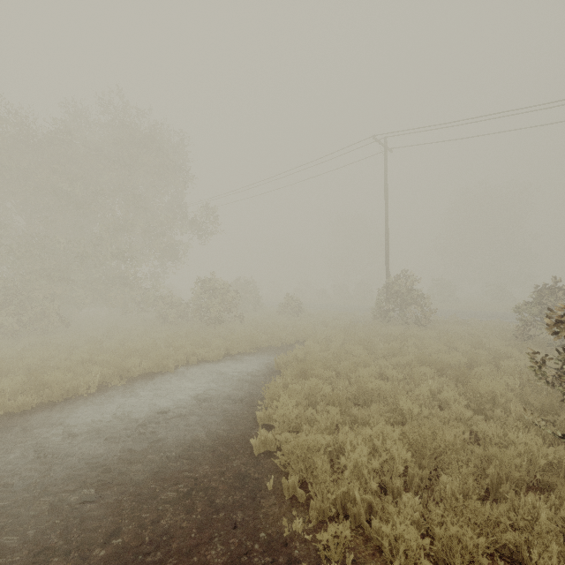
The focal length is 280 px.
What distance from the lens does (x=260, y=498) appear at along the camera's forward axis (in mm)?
4090

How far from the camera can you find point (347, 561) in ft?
10.2

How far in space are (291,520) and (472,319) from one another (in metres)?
18.8

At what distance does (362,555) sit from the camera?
322 cm

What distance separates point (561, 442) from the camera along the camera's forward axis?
5.02 meters

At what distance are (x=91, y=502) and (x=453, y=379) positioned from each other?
836 cm

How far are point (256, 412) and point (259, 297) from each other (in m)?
20.4

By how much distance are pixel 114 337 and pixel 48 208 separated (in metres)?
8.99

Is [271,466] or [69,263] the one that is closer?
[271,466]

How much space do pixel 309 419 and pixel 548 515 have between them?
372cm

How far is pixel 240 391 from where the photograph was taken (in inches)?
322

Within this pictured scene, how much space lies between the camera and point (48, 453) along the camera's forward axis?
17.3ft

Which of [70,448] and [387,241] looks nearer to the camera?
[70,448]

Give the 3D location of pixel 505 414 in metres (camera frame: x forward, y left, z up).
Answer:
(5.98, -4.72, -2.79)

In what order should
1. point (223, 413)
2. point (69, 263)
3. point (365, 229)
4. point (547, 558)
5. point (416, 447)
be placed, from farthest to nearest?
1. point (365, 229)
2. point (69, 263)
3. point (223, 413)
4. point (416, 447)
5. point (547, 558)

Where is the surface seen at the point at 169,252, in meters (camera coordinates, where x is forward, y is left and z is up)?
(22.64, 9.09, 2.44)

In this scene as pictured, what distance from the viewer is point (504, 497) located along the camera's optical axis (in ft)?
12.6

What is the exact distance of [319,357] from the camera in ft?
32.3

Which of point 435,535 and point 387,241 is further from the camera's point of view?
point 387,241

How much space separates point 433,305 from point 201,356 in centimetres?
2803

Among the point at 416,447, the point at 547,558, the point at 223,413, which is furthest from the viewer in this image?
the point at 223,413

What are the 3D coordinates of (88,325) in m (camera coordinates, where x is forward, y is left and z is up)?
(17.42, 11.95, -2.64)
